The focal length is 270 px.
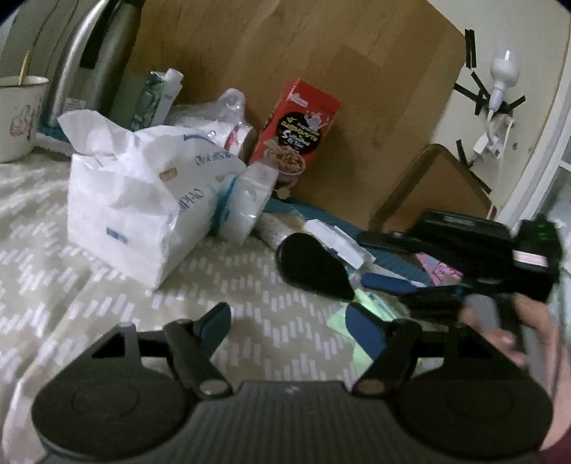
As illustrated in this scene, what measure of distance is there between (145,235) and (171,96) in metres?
0.308

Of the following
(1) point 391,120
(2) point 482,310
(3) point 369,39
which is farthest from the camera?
(1) point 391,120

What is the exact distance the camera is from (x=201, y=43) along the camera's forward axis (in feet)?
1.165

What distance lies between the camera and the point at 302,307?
209 millimetres

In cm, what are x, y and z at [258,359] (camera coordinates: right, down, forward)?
(-2.0, 6.8, 14.6)

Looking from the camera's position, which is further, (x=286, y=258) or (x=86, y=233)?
(x=286, y=258)

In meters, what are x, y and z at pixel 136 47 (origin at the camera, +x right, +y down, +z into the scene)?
(-0.291, -0.369, 0.328)

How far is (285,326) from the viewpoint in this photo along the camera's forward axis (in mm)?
182

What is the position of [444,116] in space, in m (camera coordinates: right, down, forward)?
(0.344, -0.290, 0.476)

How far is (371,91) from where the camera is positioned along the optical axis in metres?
0.437

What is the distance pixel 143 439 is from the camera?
0.036m

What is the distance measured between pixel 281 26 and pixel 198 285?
459mm

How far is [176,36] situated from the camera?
0.337m

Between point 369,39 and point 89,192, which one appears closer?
point 89,192

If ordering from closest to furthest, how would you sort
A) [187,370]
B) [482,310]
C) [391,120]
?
[187,370], [482,310], [391,120]

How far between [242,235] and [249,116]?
306 mm

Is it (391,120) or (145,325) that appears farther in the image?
(391,120)

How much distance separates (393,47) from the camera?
1.269 ft

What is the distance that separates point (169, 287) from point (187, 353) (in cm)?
9.3

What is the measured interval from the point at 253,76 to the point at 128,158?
37.9cm

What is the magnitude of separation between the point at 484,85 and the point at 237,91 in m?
0.586

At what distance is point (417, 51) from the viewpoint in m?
0.390

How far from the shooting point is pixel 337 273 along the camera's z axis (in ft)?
0.792
